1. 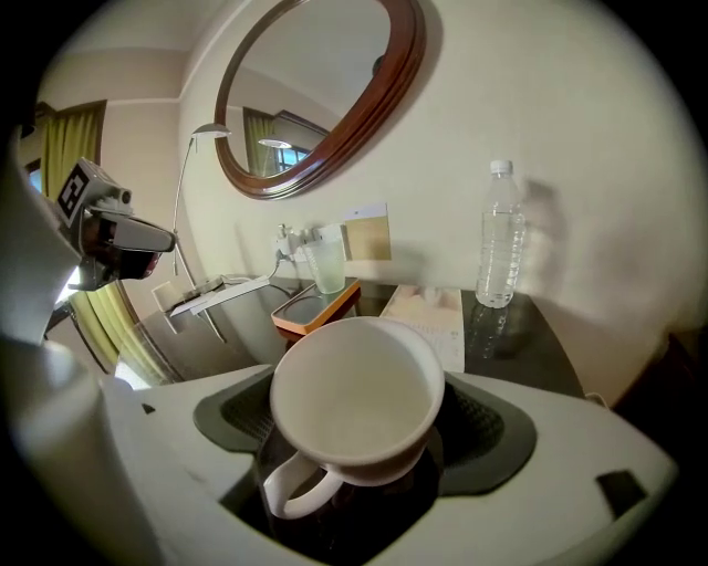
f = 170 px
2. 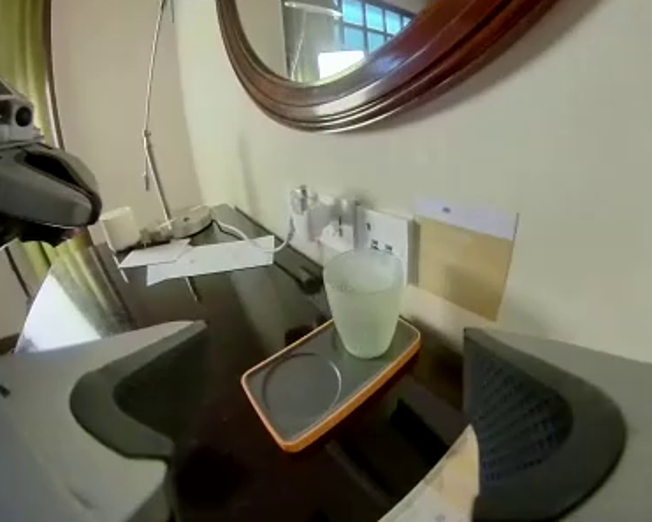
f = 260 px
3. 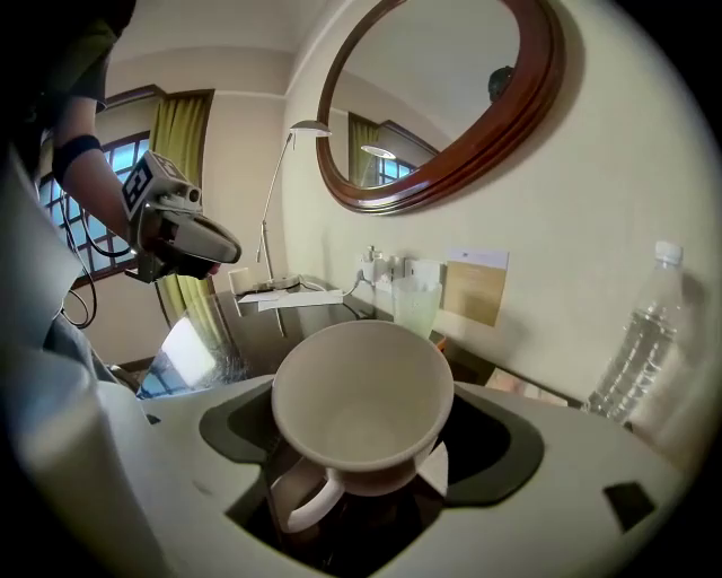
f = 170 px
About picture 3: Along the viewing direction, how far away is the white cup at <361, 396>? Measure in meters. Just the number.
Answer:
0.10
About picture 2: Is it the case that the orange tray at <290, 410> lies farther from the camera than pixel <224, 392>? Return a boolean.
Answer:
False
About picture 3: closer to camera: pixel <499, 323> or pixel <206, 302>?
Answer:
pixel <499, 323>
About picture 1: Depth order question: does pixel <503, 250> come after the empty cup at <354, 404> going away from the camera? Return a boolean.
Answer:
True
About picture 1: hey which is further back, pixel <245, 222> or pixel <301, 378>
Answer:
pixel <245, 222>
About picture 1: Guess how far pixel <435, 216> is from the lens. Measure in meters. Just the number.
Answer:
0.28
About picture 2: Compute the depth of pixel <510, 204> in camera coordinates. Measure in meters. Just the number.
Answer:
0.19
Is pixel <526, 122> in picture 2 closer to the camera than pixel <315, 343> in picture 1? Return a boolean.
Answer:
False
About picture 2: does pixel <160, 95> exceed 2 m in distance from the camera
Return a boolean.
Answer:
False
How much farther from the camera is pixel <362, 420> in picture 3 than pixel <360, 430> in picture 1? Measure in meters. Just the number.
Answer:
0.03
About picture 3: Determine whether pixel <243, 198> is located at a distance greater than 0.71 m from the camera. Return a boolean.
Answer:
True
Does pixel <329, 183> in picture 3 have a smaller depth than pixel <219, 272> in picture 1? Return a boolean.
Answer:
True
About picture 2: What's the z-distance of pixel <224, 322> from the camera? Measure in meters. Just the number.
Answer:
0.38
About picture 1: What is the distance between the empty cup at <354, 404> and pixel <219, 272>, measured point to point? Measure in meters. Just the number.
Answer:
1.16
